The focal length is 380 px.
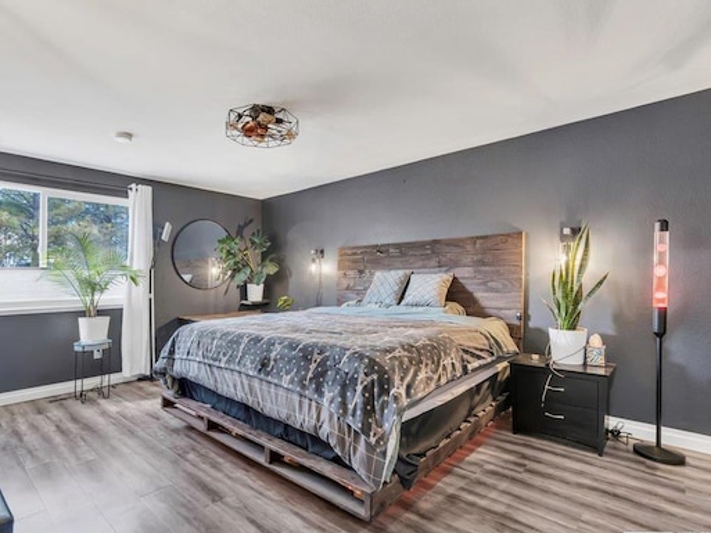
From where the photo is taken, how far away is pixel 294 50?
7.04 ft

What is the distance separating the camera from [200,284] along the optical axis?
17.1 ft

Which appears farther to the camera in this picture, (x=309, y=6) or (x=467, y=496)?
(x=467, y=496)

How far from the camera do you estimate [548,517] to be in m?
2.01

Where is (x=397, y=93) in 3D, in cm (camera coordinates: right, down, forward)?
(27, -120, 271)

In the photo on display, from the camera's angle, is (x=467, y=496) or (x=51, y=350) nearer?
(x=467, y=496)

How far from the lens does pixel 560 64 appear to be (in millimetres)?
2427

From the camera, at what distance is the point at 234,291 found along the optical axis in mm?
5691

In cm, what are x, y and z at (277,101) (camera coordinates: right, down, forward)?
(-58, -119, 275)

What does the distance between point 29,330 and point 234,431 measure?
9.23 ft

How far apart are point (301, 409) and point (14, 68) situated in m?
2.66

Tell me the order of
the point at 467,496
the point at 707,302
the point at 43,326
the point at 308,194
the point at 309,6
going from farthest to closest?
the point at 308,194 > the point at 43,326 > the point at 707,302 > the point at 467,496 > the point at 309,6

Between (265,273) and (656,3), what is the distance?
4706 millimetres

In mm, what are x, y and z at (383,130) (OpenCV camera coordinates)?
(220, -1186, 3401)

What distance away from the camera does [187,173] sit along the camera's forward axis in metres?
4.50

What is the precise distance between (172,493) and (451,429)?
1.74 meters

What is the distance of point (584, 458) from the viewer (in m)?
2.68

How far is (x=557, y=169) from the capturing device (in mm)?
3453

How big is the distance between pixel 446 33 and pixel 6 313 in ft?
14.9

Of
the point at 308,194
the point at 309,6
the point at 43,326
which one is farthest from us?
the point at 308,194

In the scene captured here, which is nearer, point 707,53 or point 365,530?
point 365,530

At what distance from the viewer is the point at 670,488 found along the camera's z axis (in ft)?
7.69

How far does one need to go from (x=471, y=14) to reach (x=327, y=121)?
1451 millimetres
